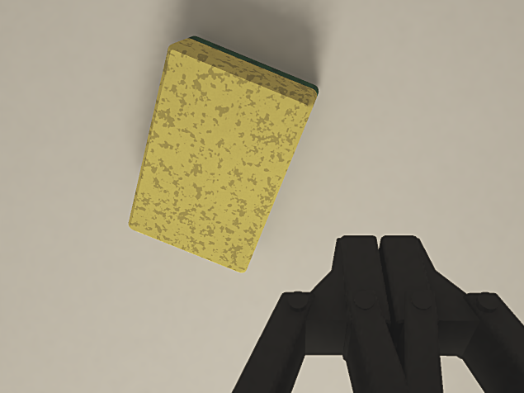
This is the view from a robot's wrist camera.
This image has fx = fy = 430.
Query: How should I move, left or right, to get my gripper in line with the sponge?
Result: left
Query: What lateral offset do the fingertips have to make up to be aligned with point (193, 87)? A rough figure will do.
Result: left by 62 mm
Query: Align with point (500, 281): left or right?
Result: right
